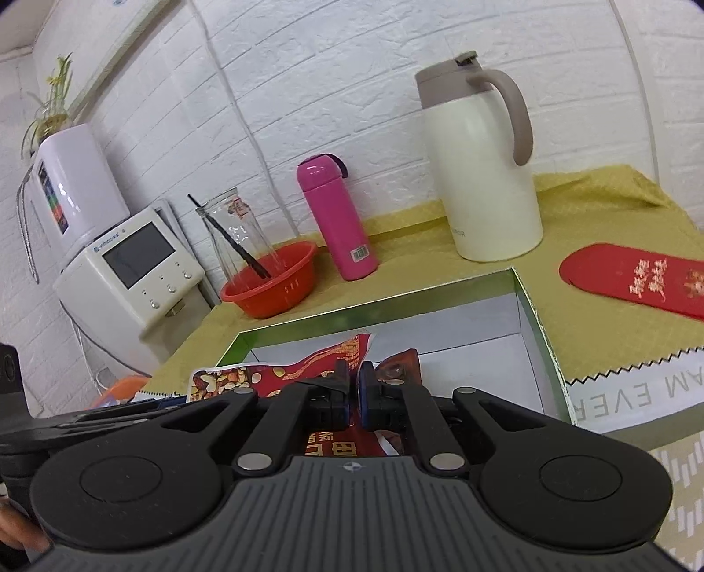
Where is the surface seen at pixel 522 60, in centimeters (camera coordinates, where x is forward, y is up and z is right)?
(34.3, 32.4, 24.3)

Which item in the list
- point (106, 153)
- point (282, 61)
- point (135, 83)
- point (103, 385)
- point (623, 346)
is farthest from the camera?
point (103, 385)

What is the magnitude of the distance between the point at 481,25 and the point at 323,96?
276 millimetres

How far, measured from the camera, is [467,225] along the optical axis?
0.398 m

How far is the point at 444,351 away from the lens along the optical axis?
0.288m

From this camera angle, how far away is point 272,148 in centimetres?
54.0

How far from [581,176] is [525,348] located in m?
0.321

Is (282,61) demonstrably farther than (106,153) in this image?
No

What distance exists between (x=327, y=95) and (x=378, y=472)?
534mm

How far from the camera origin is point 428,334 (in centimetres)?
28.3

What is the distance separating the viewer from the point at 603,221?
0.353 metres

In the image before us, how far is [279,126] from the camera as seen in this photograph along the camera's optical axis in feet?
1.681

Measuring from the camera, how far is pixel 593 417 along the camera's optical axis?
0.164 meters

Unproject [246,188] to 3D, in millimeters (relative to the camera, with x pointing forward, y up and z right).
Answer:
(598, 190, -210)

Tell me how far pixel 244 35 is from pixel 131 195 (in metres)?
0.519

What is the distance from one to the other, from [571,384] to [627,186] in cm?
36.6

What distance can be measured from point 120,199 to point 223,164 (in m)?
0.295

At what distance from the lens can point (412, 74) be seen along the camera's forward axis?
40.8cm

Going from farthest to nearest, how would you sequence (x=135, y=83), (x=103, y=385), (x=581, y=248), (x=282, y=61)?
(x=103, y=385) > (x=135, y=83) > (x=282, y=61) > (x=581, y=248)

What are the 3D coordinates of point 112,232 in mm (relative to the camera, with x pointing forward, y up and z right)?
(557, 114, -517)

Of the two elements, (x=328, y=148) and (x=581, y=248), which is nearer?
(x=581, y=248)

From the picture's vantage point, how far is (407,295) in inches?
10.61

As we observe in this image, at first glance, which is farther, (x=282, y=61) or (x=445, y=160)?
(x=282, y=61)
